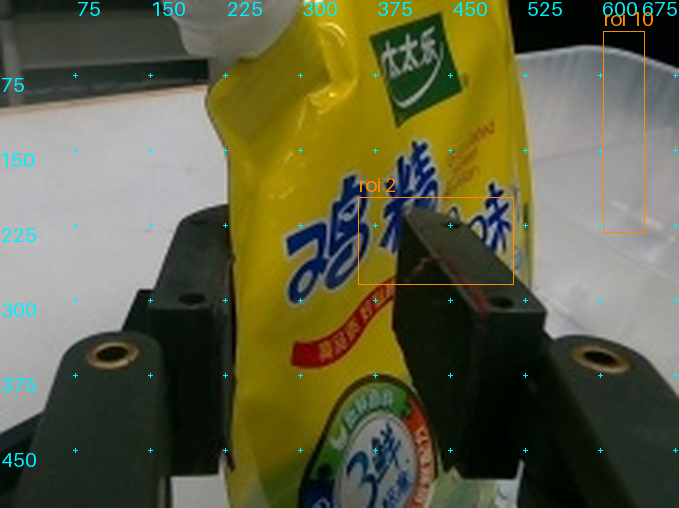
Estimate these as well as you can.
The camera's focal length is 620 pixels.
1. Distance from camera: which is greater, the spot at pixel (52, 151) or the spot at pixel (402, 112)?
the spot at pixel (52, 151)
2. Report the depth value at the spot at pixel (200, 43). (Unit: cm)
approximately 8 cm
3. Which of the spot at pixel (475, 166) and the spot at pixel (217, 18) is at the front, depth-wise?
the spot at pixel (217, 18)
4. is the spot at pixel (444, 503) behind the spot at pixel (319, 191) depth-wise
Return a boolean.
true
